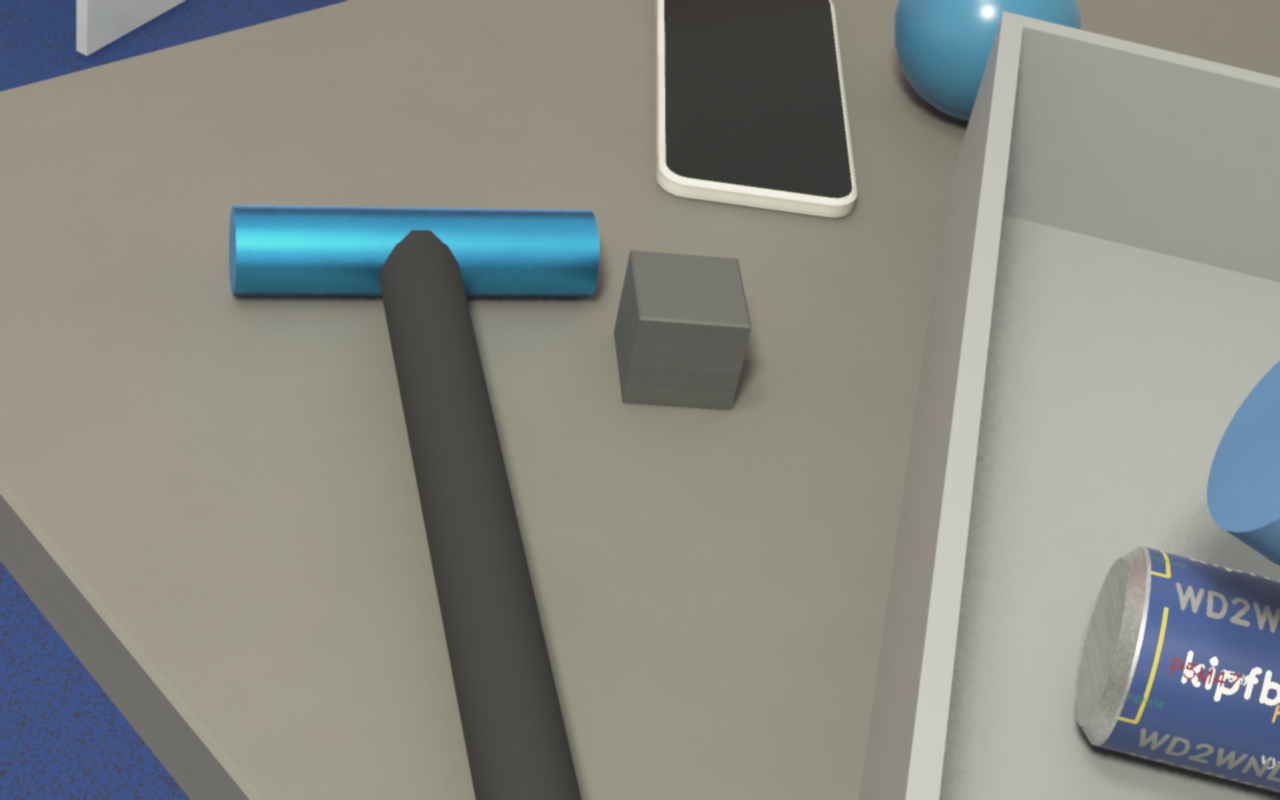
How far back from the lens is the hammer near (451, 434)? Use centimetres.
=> about 61.6cm
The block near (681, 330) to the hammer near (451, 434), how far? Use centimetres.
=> about 8.2cm
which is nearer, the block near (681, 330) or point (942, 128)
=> the block near (681, 330)
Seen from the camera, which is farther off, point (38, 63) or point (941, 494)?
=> point (38, 63)
